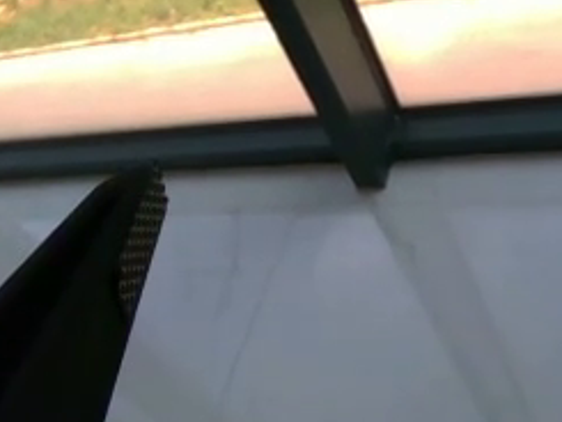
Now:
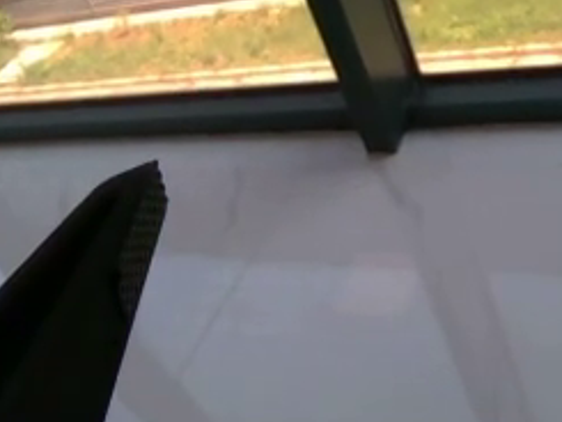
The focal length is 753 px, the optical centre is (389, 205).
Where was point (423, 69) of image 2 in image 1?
[401, 101]
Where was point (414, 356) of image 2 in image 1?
[422, 397]
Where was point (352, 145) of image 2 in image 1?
[340, 179]
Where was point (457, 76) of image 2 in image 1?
[438, 108]
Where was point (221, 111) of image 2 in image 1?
[210, 146]
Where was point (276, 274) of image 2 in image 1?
[285, 317]
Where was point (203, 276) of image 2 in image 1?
[215, 322]
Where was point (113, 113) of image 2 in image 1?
[102, 149]
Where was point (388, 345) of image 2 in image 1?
[398, 387]
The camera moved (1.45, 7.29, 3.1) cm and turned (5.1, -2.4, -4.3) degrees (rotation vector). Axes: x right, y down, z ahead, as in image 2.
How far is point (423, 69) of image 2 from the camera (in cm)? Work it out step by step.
Same point in image 1: (401, 101)
Lens distortion: small
With the camera's turn undone = (401, 101) rotated by (-5.1, 2.4, 4.3) degrees = (438, 171)
Shift in y = 171 − 69 = 102 px
Pixels from centre = 171 − 205 = -34 px
Depth = (focal length × move down − pixels from centre × move ahead) / shift = (753 × 7.29 − (-34) × 3.1) / 102 = (5489.37 − (-105.4)) / 102 = 5594.77 / 102 = 54.9 cm
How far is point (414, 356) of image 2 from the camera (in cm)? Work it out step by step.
Same point in image 1: (422, 397)
Lens distortion: small
With the camera's turn undone = (422, 397) rotated by (-5.1, 2.4, 4.3) degrees = (438, 474)
Shift in y = 474 − 356 = 118 px
Pixels from centre = 474 − 205 = 269 px
Depth = (focal length × move down − pixels from centre × move ahead) / shift = (753 × 7.29 − 269 × 3.1) / 118 = (5489.37 − 833.9) / 118 = 4655.47 / 118 = 39.5 cm
